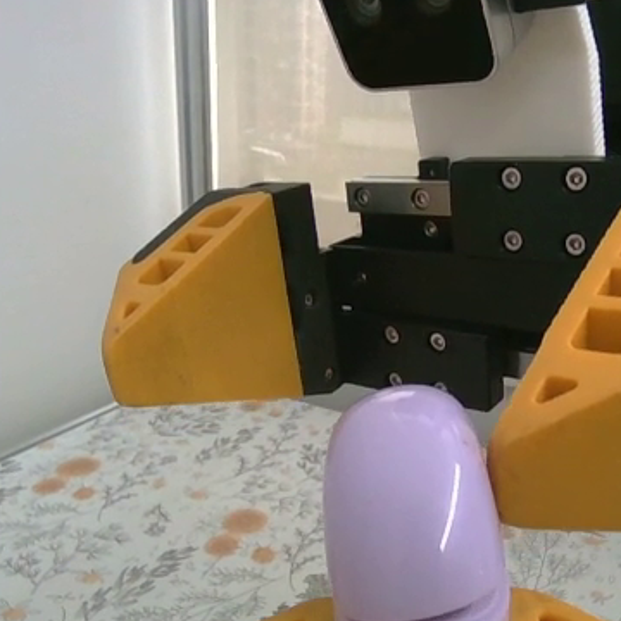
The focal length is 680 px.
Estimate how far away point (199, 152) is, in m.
0.88
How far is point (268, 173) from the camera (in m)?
0.92
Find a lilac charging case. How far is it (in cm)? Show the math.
Position in the image: (411, 554)
Edges: (331, 595), (508, 576)
Span in pixels = √((508 − 331)² + (595 − 576)²) = 178 px
True span ≈ 2.0 cm
Depth = focal length × true span ÷ span in pixels = 680 × 2.0 ÷ 178 = 7.6 cm
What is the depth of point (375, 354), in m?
0.20
